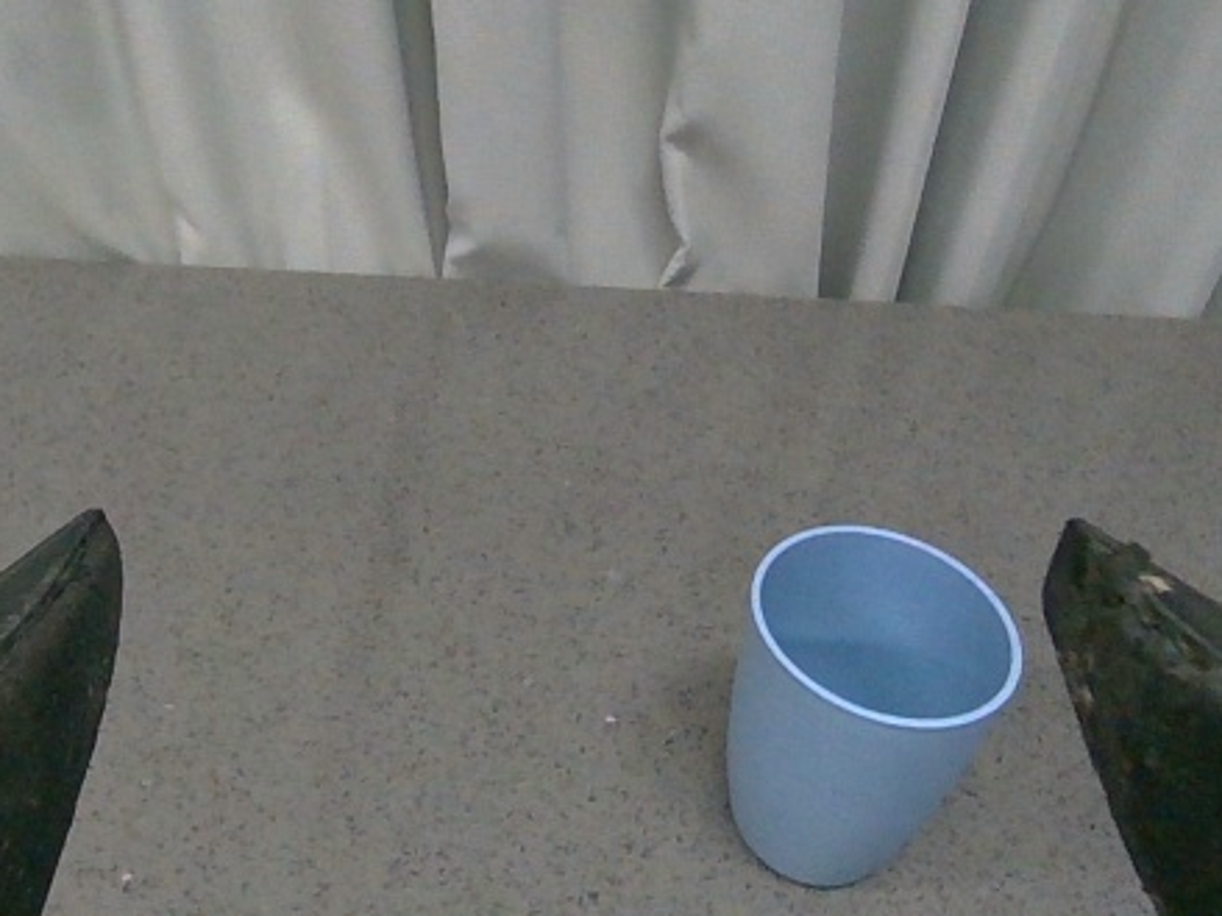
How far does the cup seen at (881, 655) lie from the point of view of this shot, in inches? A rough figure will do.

15 inches

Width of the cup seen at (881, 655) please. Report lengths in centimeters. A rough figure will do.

7 centimeters

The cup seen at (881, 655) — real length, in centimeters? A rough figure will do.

12 centimeters

